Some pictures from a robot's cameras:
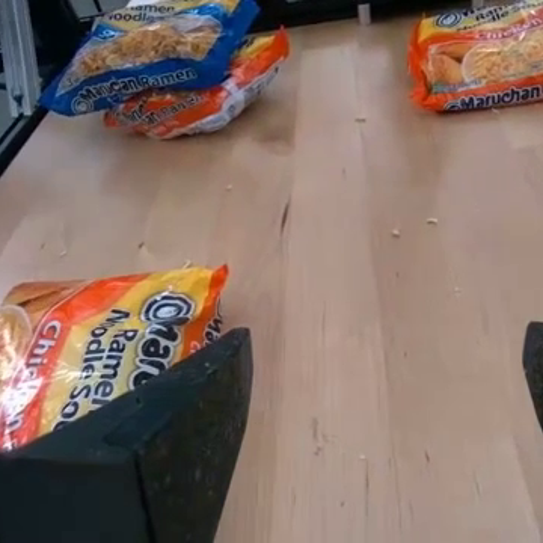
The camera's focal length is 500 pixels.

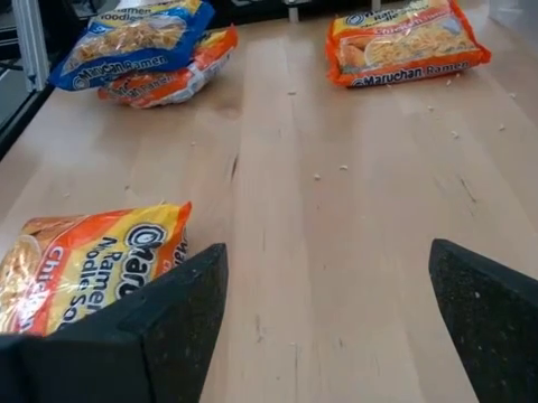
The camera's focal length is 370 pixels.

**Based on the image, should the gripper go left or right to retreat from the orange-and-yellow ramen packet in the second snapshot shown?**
Left

